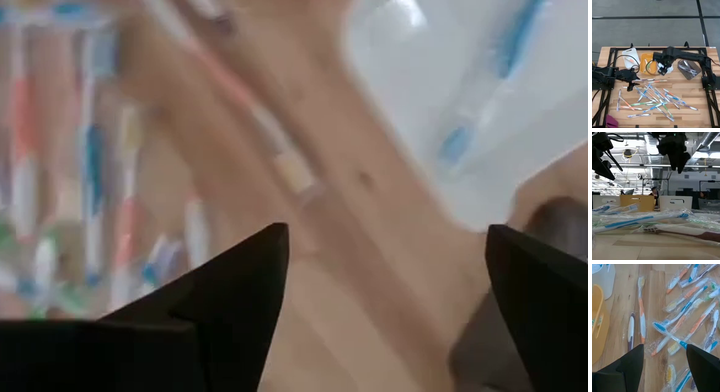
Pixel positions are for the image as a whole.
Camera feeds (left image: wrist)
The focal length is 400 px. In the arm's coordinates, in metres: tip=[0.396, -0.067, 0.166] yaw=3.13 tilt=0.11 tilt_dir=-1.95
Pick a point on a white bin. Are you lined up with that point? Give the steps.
White bin: at (536, 59)
Going straight down, the gripper lands at: (355, 135)
Error right in the picture: about 0.118 m
Error up in the picture: about 0.051 m
Picture right, in the arm's axes = (cos(yaw), sin(yaw)) = (cos(3.13), sin(3.13)) = (-1.000, 0.012)
Picture up, in the arm's axes = (-sin(yaw), cos(yaw)) = (-0.012, -1.000)
Move = error right * picture right + error up * picture up = 0.118 * (-1.000, 0.012) + 0.051 * (-0.012, -1.000) = (-0.119, -0.050) m
Target = tip + move = (0.396, -0.067) + (-0.119, -0.050) = (0.277, -0.117) m
Length of the move = sqrt((-0.119)^2 + (-0.050)^2) = 0.129 m
Lined up (within 0.02 m)? 0.129 >= 0.02, so no
